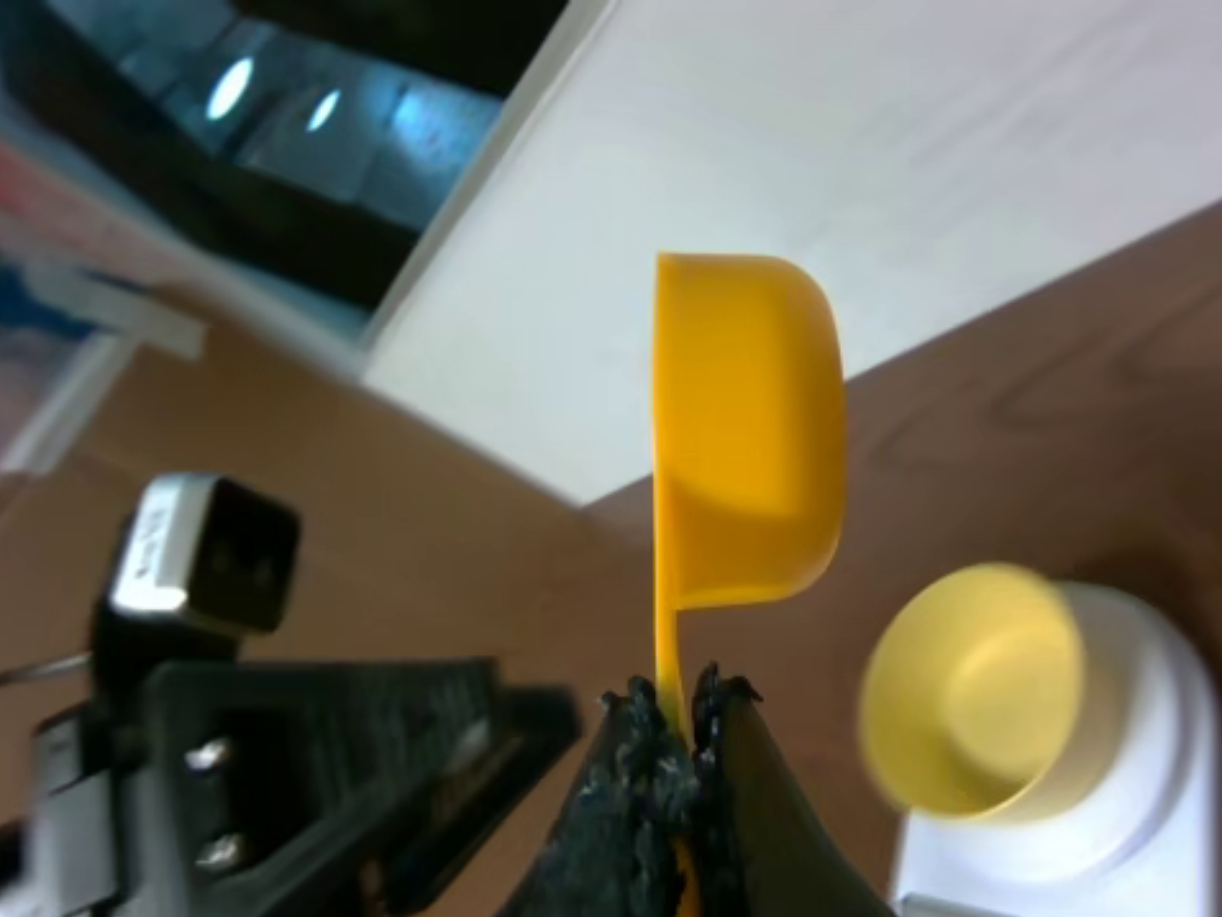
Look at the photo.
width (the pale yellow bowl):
11.7cm.
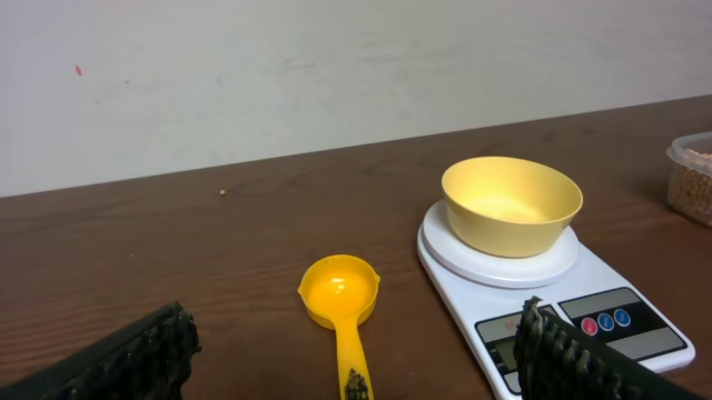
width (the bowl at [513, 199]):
10.6cm.
